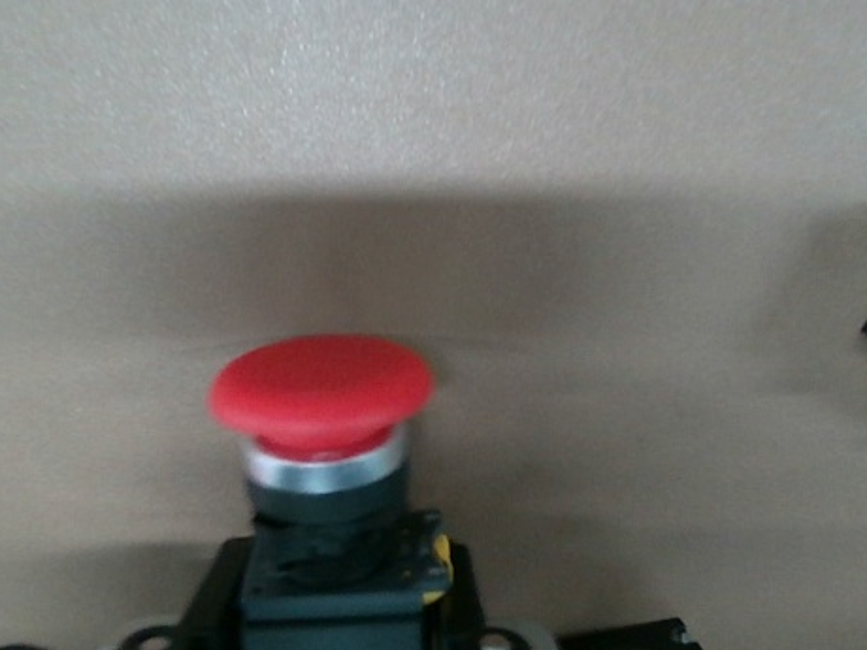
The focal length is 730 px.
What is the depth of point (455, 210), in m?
0.143
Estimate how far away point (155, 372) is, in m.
0.149
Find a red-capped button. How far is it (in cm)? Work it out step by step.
Position in the image: (310, 394)
Edges: (210, 397), (428, 397)
Size in the image = 428 − 210 = 218 px
Real size ≈ 3.8 cm
Distance from the camera = focal length × real size / size in the image = 730 × 3.8 / 218 = 12.7 cm
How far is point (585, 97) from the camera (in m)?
0.140
